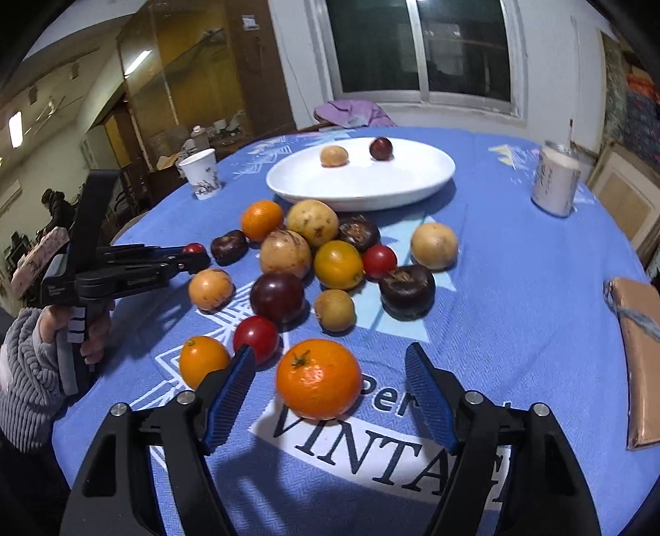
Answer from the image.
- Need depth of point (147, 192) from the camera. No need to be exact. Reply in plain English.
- It's 146cm away.
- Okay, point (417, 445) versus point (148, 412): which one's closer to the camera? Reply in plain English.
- That would be point (148, 412).
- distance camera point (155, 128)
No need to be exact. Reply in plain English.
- It's about 130cm away.
